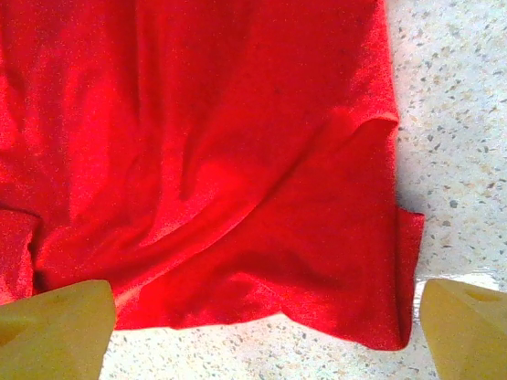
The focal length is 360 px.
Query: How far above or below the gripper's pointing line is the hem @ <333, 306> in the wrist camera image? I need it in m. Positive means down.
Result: +0.087
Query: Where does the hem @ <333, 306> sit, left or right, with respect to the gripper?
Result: right
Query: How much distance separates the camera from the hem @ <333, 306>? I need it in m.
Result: 0.199
